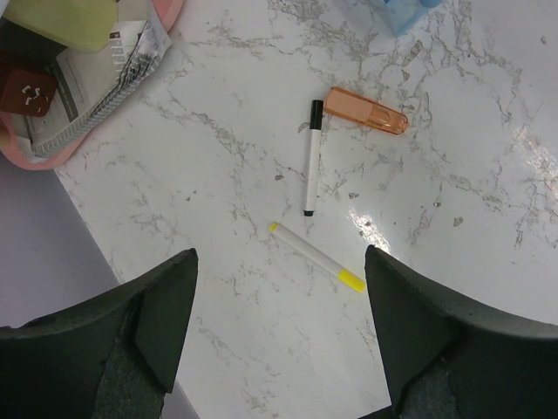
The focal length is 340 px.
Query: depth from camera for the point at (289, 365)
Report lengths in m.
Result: 0.41 m
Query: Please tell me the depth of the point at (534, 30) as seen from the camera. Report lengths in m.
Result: 0.29 m
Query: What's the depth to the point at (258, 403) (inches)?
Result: 17 in
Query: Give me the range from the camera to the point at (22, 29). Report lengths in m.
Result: 0.38 m
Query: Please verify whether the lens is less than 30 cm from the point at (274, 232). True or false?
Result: false
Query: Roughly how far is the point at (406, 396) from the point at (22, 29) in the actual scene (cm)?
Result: 51 cm
